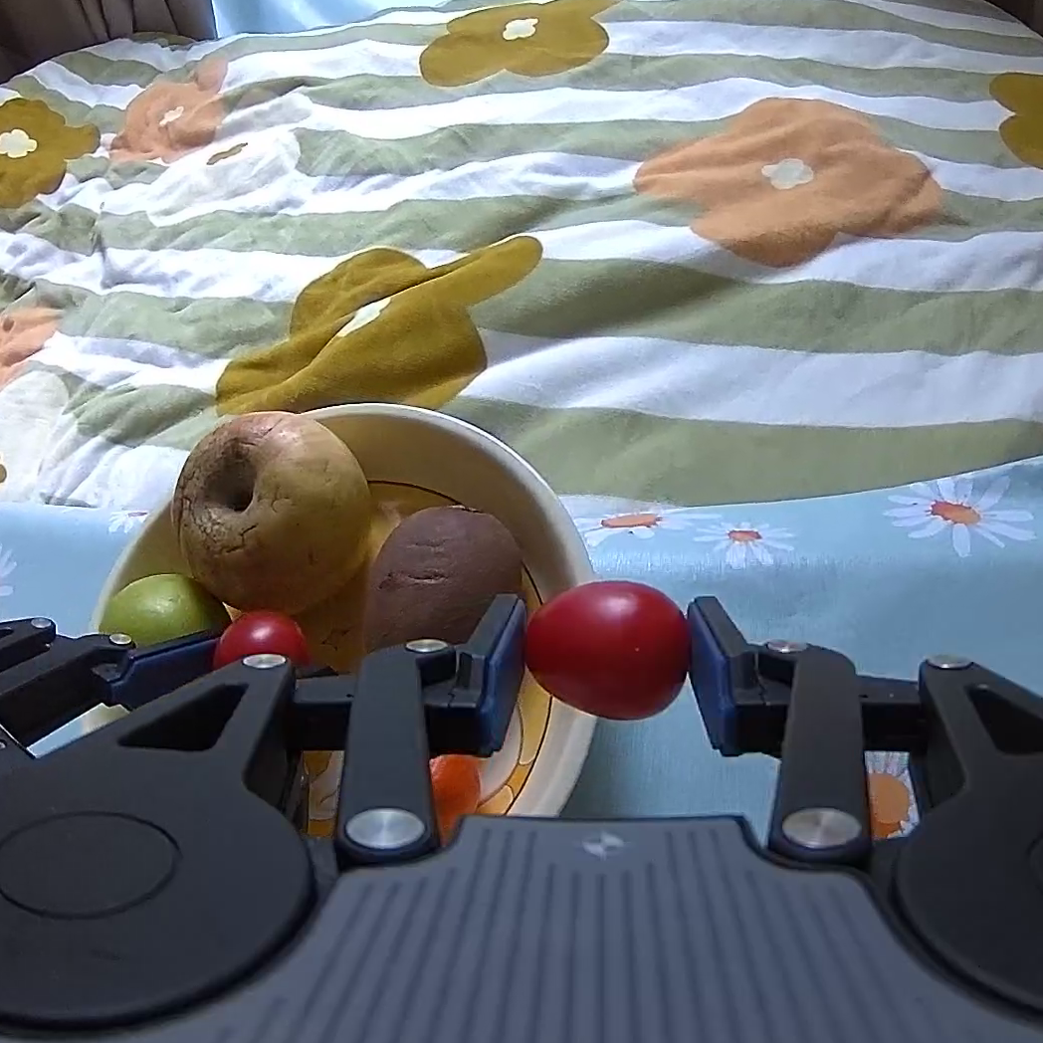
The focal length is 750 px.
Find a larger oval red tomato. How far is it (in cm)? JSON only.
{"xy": [607, 648], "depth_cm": 12.8}
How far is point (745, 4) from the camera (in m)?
0.868
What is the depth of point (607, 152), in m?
0.723
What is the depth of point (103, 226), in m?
0.818
